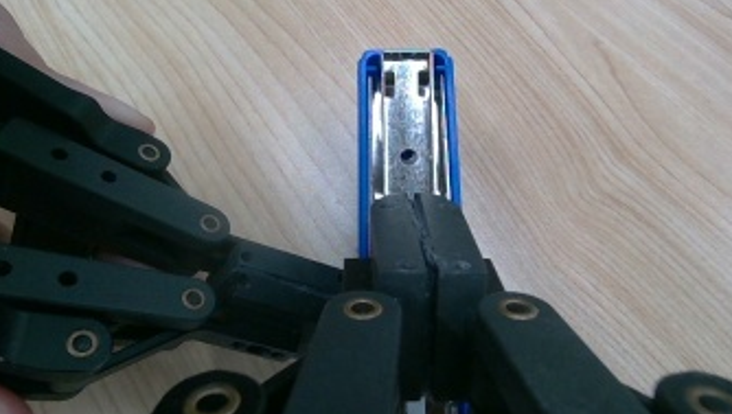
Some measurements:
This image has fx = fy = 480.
If you measured from the camera, would the spot at pixel (x=218, y=128) or the spot at pixel (x=463, y=366) be closer?
=> the spot at pixel (x=463, y=366)
Between the spot at pixel (x=533, y=323) and the spot at pixel (x=443, y=145), which is further from where the shot was taken?
=> the spot at pixel (x=443, y=145)
Give me the depth of the spot at pixel (x=481, y=7). Spell it out.
=> twenty centimetres
Give me the depth of the spot at pixel (x=88, y=3). Spell it out.
=> twenty-one centimetres
Tell me the distance from the viewpoint to the spot at pixel (x=652, y=77). Spell it out.
=> eighteen centimetres
